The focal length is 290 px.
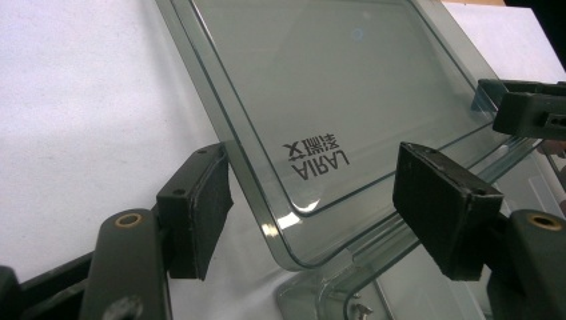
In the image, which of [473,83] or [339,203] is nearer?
[339,203]

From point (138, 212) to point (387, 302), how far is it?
113mm

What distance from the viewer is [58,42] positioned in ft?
0.315

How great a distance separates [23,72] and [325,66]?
121mm

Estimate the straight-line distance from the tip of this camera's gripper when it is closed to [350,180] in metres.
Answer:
0.025

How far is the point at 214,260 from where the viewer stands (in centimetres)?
10.0

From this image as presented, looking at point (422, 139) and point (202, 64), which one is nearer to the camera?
point (202, 64)

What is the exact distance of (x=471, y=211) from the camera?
0.206 feet

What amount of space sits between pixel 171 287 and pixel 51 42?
0.090 m

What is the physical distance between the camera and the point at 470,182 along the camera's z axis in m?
0.068

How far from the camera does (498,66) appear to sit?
0.281 m

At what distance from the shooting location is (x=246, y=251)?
0.348ft

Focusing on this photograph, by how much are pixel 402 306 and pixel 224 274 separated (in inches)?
3.37

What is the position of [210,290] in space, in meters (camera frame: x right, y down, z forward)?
(-0.024, 0.044, 0.097)

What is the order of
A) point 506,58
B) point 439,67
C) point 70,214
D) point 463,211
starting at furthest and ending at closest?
point 506,58 > point 439,67 > point 70,214 > point 463,211

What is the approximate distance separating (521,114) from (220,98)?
6.38 inches

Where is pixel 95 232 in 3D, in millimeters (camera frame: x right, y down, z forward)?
(-56, 22, 86)

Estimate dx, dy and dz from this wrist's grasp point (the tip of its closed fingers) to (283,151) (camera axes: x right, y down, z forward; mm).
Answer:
(-10, -5, 1)

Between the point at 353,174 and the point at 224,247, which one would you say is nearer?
the point at 224,247

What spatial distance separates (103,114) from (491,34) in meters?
0.358

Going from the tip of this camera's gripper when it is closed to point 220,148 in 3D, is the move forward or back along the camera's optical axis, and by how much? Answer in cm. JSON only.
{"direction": "back", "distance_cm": 2.1}

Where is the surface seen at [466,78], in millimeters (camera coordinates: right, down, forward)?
(147, -66, 230)

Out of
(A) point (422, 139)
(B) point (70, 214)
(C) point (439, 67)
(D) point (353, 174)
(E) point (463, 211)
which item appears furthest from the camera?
(C) point (439, 67)

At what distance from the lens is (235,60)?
0.127 m

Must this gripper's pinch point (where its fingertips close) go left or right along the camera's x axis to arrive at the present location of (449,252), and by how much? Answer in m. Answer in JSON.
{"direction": "right", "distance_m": 0.029}

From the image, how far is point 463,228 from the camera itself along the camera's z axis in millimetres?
64

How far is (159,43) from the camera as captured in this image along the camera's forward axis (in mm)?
113
